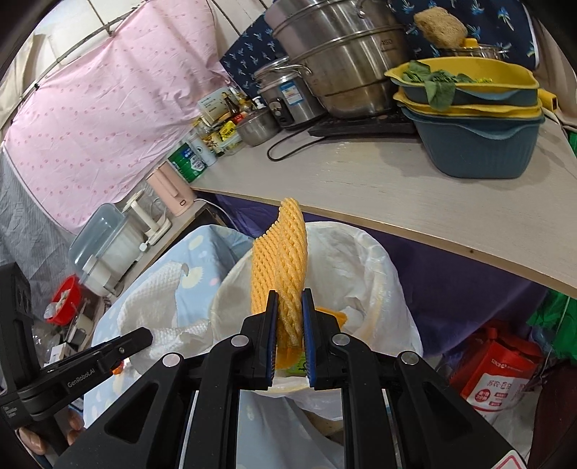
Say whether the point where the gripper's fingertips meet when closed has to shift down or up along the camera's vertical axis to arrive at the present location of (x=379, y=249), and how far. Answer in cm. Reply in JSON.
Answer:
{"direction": "up", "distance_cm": 2.8}

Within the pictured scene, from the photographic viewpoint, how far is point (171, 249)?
2.046 feet

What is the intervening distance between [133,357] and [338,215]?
0.305 metres

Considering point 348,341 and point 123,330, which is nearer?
point 348,341

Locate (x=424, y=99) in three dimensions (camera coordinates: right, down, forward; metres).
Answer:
(0.145, -0.154, 0.172)

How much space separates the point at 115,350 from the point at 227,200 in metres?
0.888

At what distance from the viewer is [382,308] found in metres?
0.193

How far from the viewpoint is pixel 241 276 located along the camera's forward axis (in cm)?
35.9

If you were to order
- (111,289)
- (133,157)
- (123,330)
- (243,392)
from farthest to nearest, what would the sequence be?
1. (133,157)
2. (111,289)
3. (243,392)
4. (123,330)

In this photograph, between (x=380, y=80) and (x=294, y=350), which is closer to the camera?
(x=294, y=350)

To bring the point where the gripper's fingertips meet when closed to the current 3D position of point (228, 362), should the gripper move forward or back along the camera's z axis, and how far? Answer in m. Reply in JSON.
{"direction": "back", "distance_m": 0.065}

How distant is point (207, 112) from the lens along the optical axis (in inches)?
41.32

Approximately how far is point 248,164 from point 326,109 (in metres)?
0.333

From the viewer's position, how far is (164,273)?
184 mm

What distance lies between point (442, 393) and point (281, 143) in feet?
2.445

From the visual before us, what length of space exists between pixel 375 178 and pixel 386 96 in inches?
7.81

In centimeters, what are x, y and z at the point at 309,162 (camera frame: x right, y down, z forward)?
(4.3, -17.8, 47.2)

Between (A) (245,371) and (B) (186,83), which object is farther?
(B) (186,83)

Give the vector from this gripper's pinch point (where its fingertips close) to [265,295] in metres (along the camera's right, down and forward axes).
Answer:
(-0.016, -0.005, 0.002)

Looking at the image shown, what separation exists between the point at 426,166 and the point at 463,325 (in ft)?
1.365

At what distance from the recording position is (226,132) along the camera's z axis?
1023 mm

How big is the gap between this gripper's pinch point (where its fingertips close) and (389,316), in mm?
116

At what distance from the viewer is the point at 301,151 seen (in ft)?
1.781

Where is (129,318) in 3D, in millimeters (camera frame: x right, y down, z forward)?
(-155, 73, 166)

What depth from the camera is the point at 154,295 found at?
0.179m

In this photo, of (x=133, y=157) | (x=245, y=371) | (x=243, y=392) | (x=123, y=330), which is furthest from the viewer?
(x=133, y=157)

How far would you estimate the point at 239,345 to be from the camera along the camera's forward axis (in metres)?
0.073
